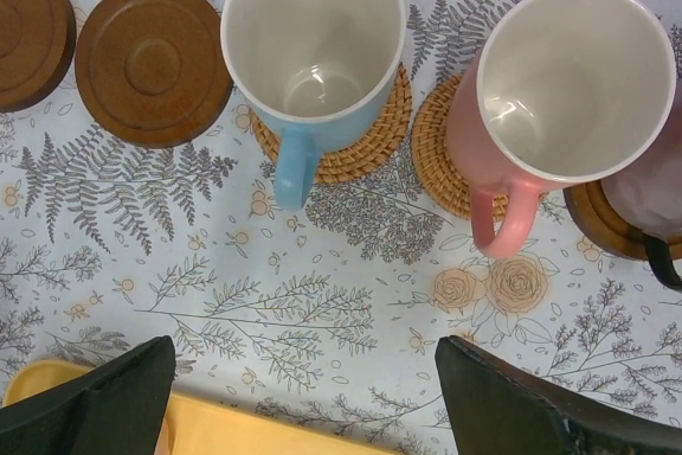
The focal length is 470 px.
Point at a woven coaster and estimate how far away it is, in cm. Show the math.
Position in the image: (441, 180)
Endpoints: (434, 90), (442, 206)
Size in the image = sqrt((442 - 434)^2 + (206 - 90)^2) = 116 px
Physical size ≈ 7.5 cm
Depth = focal length * physical size / size in the image = 470 * 7.5 / 116 = 30.4 cm
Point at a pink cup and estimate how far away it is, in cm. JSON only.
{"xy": [565, 95], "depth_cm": 25.3}
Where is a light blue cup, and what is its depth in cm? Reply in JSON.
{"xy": [311, 64], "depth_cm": 29.5}
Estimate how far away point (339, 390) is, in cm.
31.6
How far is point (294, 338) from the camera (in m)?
0.317
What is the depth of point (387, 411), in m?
0.314
